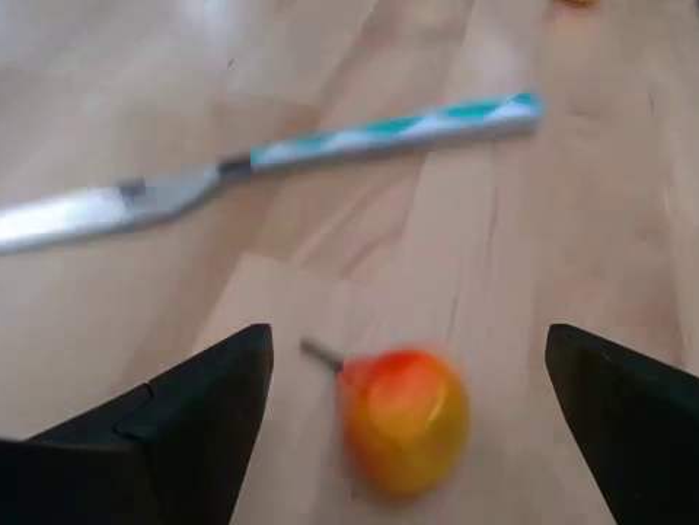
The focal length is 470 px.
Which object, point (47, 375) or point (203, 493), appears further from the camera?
point (47, 375)

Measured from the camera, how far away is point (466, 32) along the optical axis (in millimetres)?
239

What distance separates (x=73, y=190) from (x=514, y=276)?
15.3cm

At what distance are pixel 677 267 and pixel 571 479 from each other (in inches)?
3.38

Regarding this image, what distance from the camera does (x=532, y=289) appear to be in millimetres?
147

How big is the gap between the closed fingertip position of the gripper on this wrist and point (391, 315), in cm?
3.2

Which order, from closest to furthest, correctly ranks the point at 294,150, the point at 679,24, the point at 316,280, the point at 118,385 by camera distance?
the point at 118,385
the point at 316,280
the point at 294,150
the point at 679,24

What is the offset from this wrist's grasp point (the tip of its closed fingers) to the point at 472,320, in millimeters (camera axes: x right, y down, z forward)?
(22, -3, 32)

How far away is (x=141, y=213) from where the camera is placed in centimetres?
16.0

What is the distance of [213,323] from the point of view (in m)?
0.138

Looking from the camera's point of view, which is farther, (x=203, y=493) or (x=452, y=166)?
(x=452, y=166)

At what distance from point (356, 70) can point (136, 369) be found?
15.6 centimetres

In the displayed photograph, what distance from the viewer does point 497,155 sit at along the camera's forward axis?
184 millimetres

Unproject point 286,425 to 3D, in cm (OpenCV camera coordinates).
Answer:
(-1.6, 4.2, 12.1)

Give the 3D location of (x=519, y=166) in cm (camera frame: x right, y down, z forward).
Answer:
(6.6, -3.7, 18.0)

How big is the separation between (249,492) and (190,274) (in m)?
0.067

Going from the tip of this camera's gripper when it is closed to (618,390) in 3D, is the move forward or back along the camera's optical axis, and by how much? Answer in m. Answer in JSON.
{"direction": "back", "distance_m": 0.030}

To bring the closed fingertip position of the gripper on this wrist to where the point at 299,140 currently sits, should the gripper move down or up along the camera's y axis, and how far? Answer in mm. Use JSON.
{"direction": "up", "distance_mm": 65}

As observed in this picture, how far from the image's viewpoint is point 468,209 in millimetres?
167

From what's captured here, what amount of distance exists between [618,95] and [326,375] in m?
0.187

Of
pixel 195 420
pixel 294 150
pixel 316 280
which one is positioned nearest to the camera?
pixel 195 420

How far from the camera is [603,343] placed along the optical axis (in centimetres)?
9.0

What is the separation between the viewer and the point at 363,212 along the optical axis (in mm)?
165

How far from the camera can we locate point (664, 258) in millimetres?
156

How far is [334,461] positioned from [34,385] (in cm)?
8.1

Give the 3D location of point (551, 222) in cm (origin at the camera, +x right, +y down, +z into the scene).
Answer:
(7.2, -1.4, 16.4)

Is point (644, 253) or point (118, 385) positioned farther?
point (644, 253)
